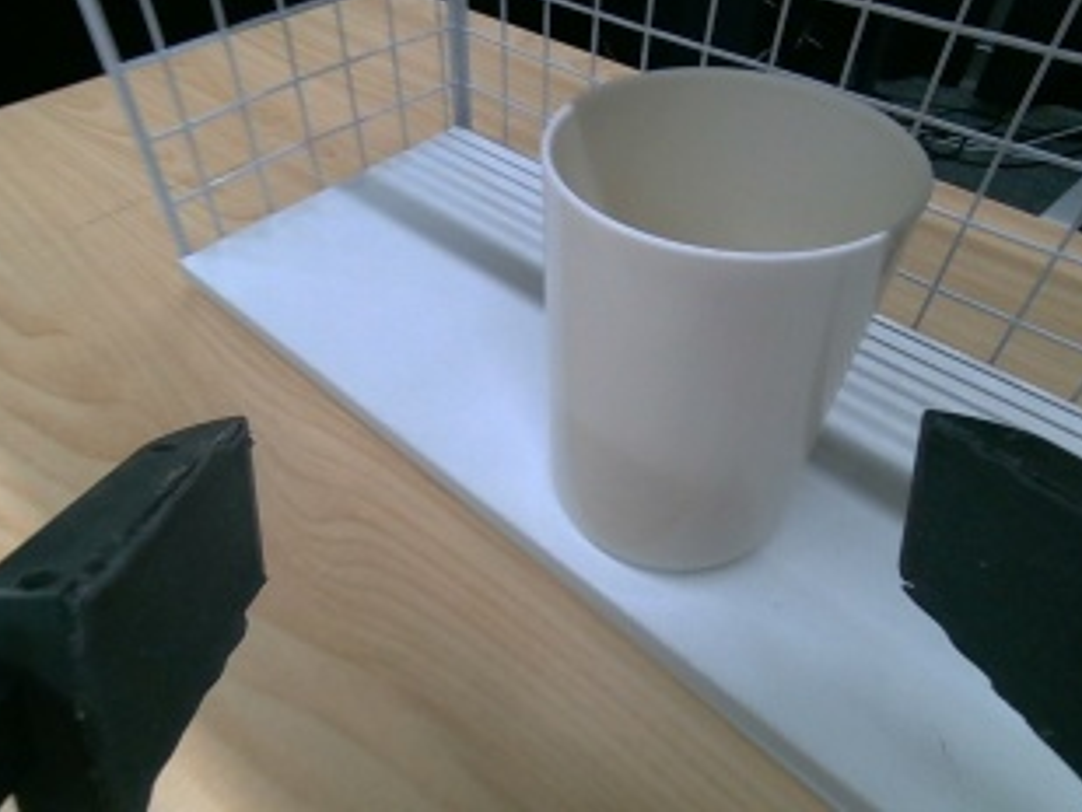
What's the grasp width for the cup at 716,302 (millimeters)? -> about 60 mm
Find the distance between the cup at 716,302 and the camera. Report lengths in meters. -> about 0.129 m
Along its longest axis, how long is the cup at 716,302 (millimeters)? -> about 116 mm
